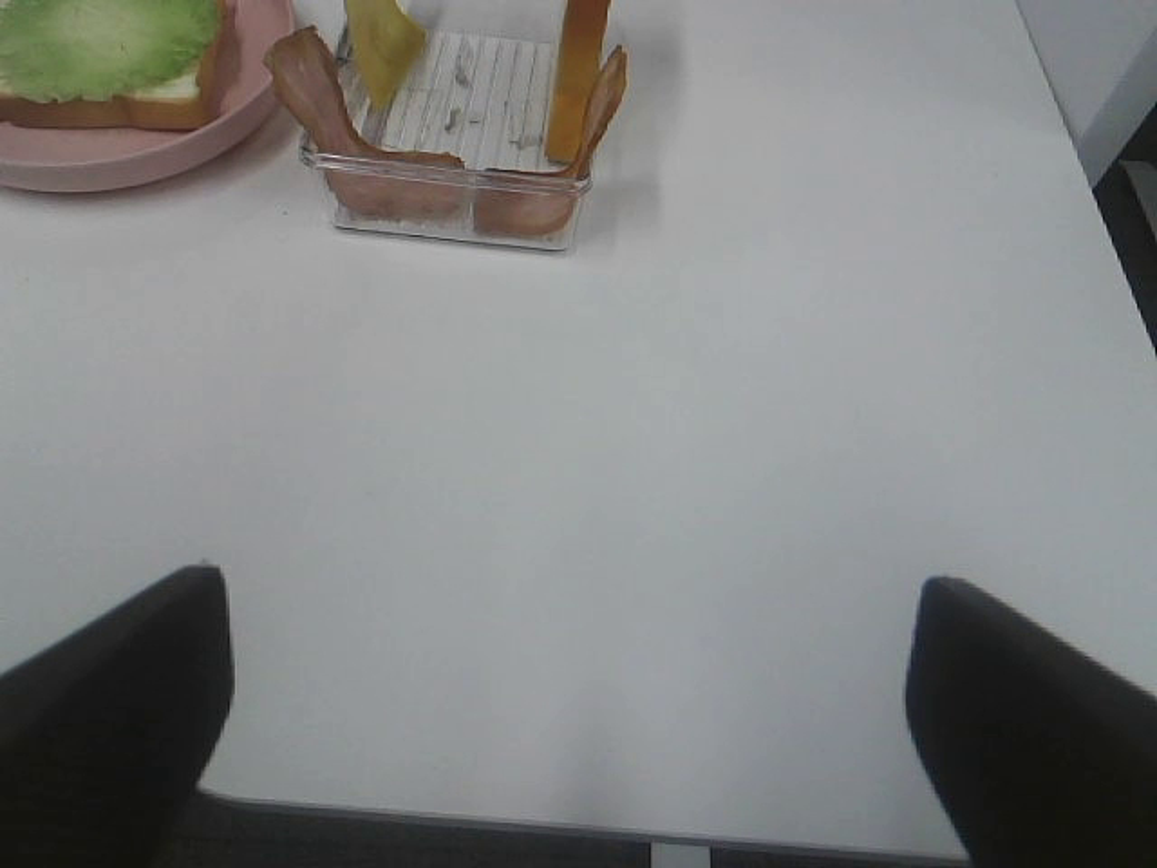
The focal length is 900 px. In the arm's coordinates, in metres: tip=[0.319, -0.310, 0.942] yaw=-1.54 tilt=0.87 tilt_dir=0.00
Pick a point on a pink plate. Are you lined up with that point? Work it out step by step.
Pink plate: at (55, 161)
Where the gripper would land if lowered vertically: (544, 795)
Offset right in the image ≈ -0.226 m
Offset up in the image ≈ 0.268 m
Image right, in the arm's axes = (cos(yaw), sin(yaw)) = (cos(-1.54), sin(-1.54)) = (0.031, -1.000)
Image up, in the arm's axes = (-sin(yaw), cos(yaw)) = (1.000, 0.031)
Move = offset right × image right + offset up × image up = -0.226 × (0.031, -1.000) + 0.268 × (1.000, 0.031) = (0.261, 0.234) m
Goal = tip + move = (0.319, -0.310) + (0.261, 0.234) = (0.580, -0.076) m
Length of the move = √(0.261² + 0.234²) = 0.351 m
Lined up (within 0.02 m)? 0.351 ≥ 0.02, so no
